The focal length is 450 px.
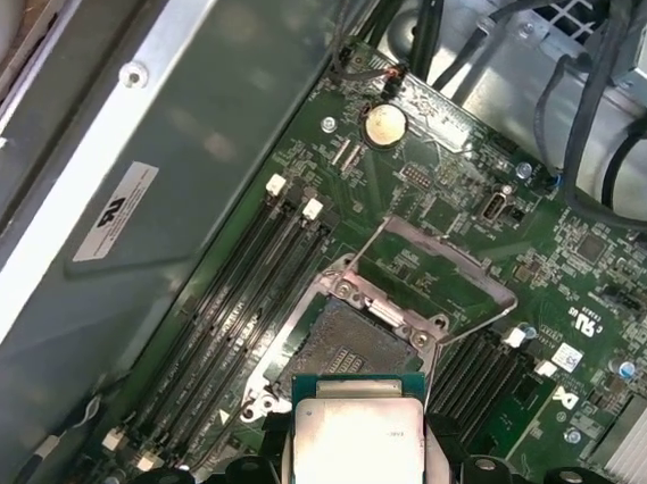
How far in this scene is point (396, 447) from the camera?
0.142 meters

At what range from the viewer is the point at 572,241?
0.229m

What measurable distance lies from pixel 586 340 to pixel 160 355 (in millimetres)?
224

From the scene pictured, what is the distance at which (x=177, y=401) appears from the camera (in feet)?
0.766

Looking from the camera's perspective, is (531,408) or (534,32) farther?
(534,32)

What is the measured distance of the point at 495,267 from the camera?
230 mm

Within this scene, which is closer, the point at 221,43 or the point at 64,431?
the point at 221,43

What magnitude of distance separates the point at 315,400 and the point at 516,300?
136mm

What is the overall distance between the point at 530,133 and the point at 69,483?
1.022 ft

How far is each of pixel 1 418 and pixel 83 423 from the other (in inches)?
3.55

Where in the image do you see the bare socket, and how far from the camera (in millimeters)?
[358, 334], 227 millimeters

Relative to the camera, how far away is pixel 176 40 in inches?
3.20

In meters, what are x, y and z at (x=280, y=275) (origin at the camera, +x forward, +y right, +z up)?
(0.231, -0.022, -0.017)

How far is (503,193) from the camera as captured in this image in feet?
0.714

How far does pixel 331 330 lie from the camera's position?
22.7 cm

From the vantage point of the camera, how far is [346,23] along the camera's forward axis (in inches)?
8.67

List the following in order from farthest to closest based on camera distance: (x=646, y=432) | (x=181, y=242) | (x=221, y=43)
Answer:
1. (x=646, y=432)
2. (x=181, y=242)
3. (x=221, y=43)

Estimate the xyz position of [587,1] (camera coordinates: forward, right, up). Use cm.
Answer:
(20.6, 12.1, 11.1)

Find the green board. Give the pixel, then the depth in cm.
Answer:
(448, 220), 23.0 cm
